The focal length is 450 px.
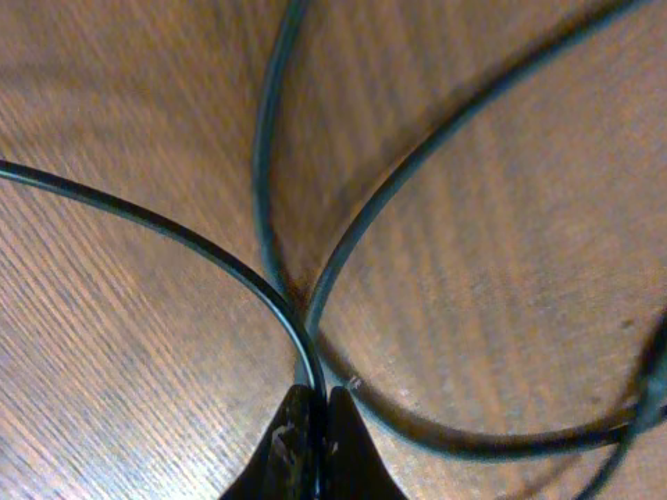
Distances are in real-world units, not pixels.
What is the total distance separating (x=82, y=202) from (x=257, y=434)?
0.080m

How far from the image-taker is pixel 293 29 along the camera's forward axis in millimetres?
106

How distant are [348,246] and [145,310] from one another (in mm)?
56

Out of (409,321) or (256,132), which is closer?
(256,132)

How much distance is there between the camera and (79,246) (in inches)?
4.36

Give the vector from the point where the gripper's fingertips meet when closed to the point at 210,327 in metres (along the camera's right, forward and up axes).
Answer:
(-0.031, 0.026, 0.013)

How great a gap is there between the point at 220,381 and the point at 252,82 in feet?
0.262

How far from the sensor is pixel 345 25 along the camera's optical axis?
0.107 m

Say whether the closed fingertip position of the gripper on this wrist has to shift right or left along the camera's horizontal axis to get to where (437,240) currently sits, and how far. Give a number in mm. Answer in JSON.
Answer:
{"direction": "right", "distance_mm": 30}

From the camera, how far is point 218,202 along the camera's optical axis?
0.113 m

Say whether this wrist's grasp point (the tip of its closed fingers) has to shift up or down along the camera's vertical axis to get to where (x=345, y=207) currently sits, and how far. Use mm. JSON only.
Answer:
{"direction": "up", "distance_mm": 45}

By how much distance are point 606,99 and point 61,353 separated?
0.527 ft

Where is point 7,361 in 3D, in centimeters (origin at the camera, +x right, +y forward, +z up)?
(-8.4, 11.5, -2.9)

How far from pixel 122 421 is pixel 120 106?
3.31 inches

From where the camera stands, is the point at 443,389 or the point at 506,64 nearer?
the point at 506,64

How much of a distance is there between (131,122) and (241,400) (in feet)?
0.260

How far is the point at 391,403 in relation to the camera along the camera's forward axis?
0.136m

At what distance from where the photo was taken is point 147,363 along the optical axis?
121mm

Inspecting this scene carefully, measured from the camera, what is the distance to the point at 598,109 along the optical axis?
123mm

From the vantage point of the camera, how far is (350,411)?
0.258 ft

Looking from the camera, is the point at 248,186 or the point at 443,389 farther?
the point at 443,389

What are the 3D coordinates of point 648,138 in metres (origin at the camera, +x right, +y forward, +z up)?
(0.089, 0.127, 0.032)

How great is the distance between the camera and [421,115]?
4.56 inches

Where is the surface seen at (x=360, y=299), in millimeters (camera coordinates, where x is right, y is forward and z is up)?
(7, 126, -14)

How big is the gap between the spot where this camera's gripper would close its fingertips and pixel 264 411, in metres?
0.042
